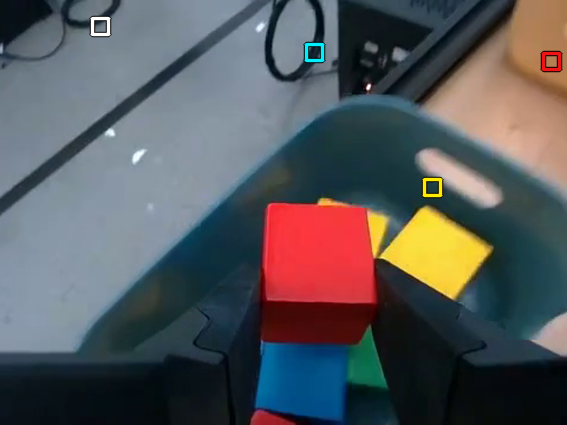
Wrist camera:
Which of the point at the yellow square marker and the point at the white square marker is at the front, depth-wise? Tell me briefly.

Looks like the point at the yellow square marker.

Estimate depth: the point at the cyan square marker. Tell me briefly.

50.1 in or so.

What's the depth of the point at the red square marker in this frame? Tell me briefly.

Approximately 7.7 in.

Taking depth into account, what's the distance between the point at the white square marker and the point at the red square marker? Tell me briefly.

72.0 in or so.

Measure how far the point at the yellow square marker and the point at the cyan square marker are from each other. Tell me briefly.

About 48.6 in apart.

